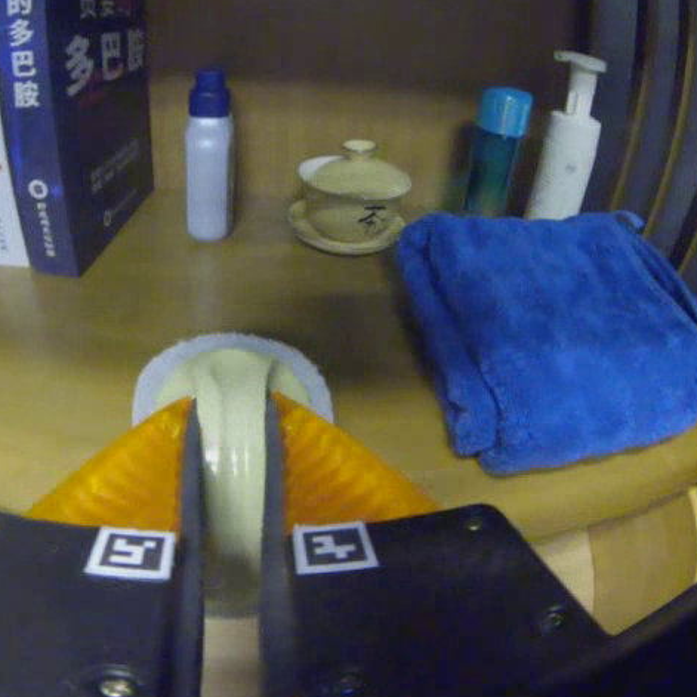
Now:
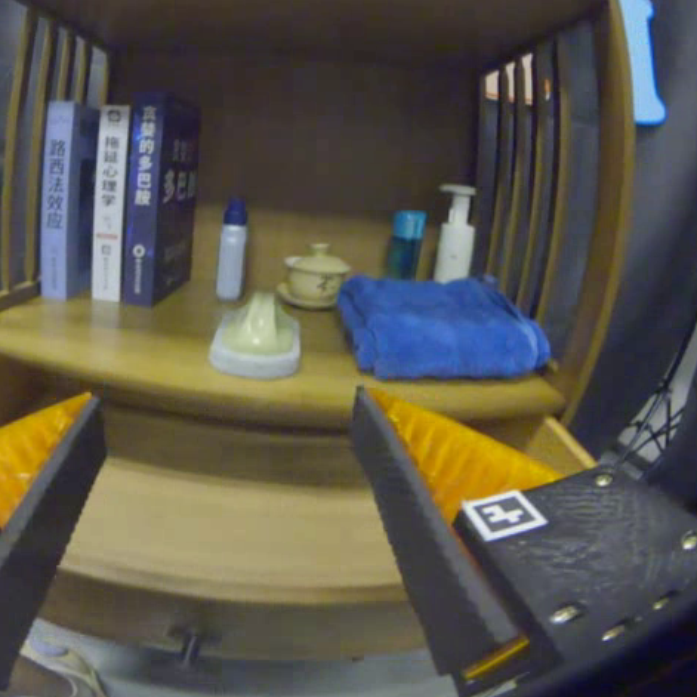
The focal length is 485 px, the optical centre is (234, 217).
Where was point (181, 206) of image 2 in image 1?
[115, 88]
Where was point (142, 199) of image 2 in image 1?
[26, 96]
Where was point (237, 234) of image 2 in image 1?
[214, 132]
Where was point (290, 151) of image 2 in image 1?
out of view
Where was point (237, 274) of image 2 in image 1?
[220, 196]
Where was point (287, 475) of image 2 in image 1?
hidden
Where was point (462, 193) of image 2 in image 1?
[586, 67]
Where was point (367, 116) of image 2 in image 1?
out of view
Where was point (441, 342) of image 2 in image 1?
[614, 410]
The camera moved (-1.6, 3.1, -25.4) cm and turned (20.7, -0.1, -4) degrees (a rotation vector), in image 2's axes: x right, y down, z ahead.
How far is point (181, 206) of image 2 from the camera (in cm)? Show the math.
Match in image 1: (115, 88)
Lens distortion: too large to triangulate
Estimated depth ≈ 60.2 cm
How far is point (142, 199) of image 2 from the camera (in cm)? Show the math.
Match in image 1: (26, 96)
Lens distortion: too large to triangulate
Estimated depth ≈ 52.2 cm
